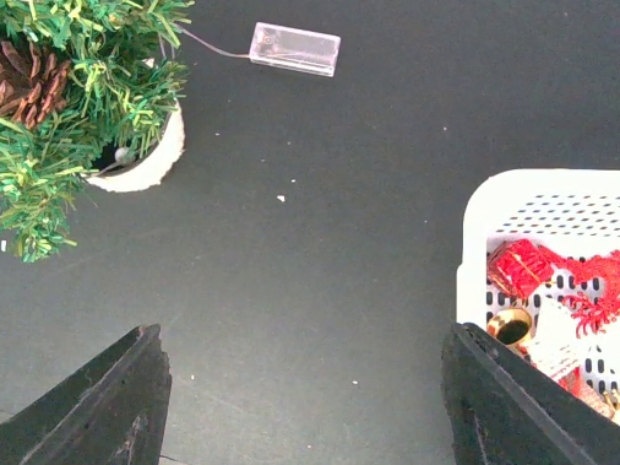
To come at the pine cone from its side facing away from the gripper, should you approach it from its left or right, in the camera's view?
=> left
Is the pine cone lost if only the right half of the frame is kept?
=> yes
